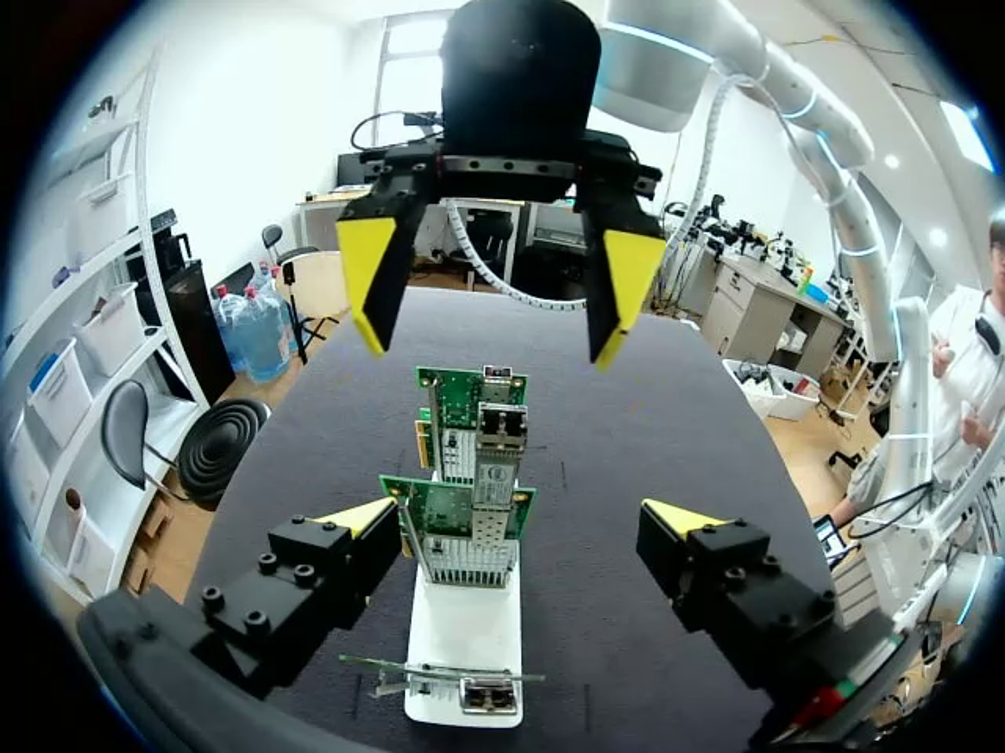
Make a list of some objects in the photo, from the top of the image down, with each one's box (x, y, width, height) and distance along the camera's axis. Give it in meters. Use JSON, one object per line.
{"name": "black monitor", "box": [336, 152, 31, 35], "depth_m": 2.247}
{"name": "black chair", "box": [449, 210, 64, 79], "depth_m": 2.094}
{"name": "grey cabinet", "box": [702, 265, 93, 99], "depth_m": 1.547}
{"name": "white storage bin", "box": [722, 359, 63, 60], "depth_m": 1.510}
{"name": "white storage bin", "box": [769, 366, 51, 54], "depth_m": 1.581}
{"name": "green circuit board", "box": [416, 367, 112, 63], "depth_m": 0.196}
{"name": "green circuit board", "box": [380, 475, 157, 65], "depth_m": 0.139}

